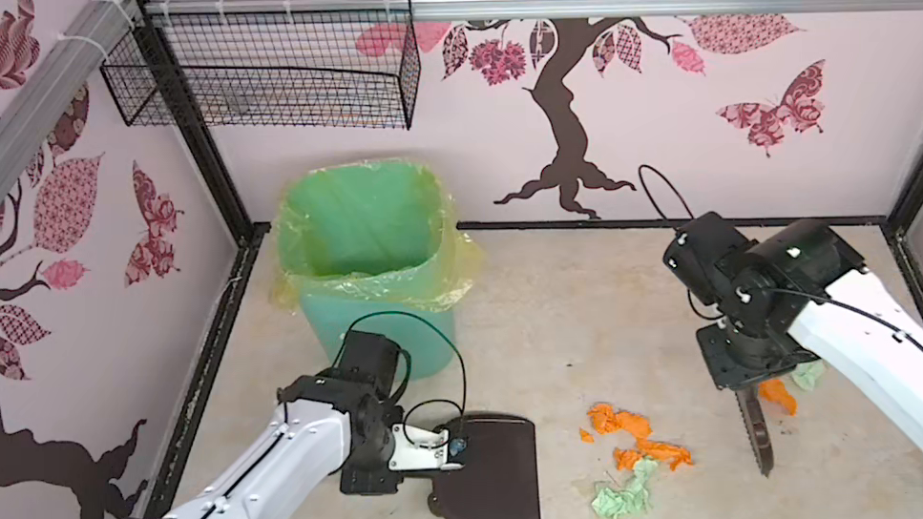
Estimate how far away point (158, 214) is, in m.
1.015
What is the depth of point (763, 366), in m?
0.668
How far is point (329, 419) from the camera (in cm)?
59.8
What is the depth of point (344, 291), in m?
0.813
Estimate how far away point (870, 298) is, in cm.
51.0
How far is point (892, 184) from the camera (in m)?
1.230
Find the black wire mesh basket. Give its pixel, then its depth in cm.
(211, 51), 95.2 cm
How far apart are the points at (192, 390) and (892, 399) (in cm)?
99.6
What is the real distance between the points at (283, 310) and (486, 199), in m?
0.472
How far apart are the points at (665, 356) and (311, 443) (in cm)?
62.5
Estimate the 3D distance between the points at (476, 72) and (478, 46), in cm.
4.0
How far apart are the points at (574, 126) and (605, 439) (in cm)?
50.4
